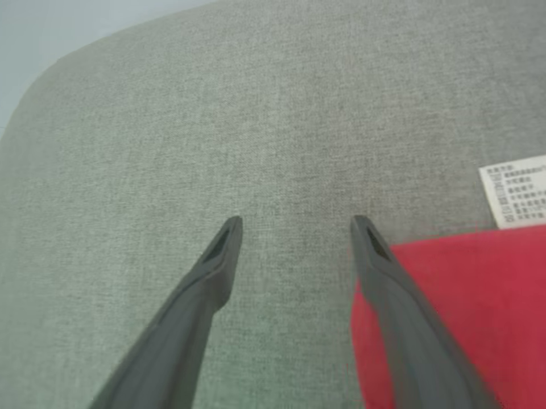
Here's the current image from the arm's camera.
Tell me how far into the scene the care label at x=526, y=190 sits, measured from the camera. about 9.0 cm
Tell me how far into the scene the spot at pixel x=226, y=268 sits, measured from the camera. about 8.6 cm
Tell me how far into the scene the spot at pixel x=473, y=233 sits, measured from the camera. about 9.1 cm
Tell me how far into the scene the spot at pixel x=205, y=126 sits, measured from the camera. about 14.5 cm
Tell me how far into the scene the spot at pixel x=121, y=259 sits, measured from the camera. about 14.1 cm
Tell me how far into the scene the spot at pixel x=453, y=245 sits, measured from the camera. about 9.2 cm
